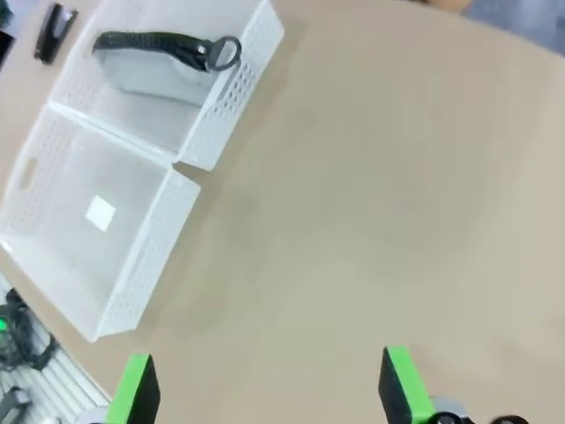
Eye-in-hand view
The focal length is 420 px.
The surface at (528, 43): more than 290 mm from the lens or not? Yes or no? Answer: yes
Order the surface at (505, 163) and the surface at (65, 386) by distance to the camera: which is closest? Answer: the surface at (505, 163)
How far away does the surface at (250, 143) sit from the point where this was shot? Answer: 467 mm
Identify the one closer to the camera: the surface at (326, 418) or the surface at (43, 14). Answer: the surface at (326, 418)
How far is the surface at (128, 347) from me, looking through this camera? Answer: 480 mm
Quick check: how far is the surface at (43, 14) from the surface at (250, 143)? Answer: 671 mm
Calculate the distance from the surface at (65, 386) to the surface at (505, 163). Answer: 807 mm
